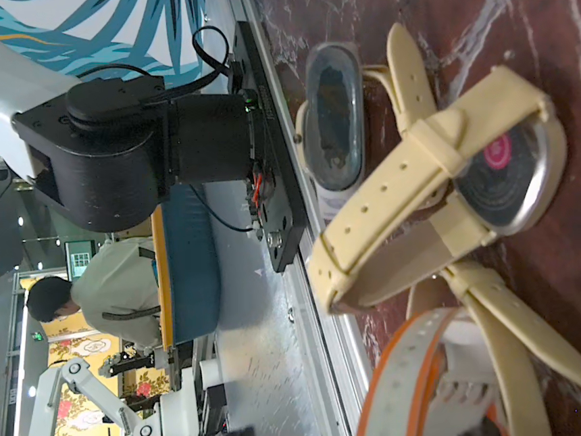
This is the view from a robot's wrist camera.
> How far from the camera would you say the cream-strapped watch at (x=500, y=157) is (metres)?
Around 0.118 m.
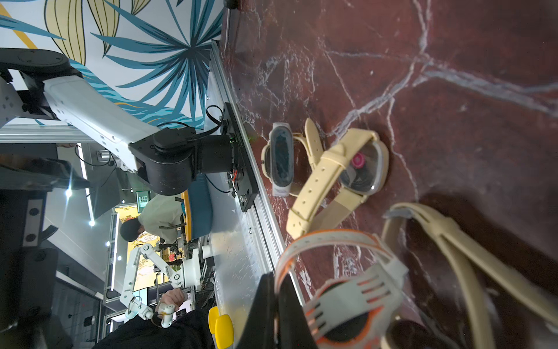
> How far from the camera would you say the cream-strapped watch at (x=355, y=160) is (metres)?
Around 0.121 m.
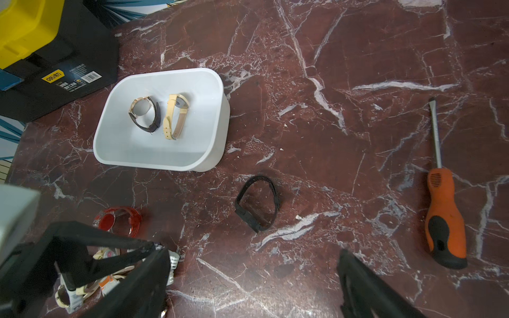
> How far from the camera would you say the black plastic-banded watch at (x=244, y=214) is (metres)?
Around 0.261 m.
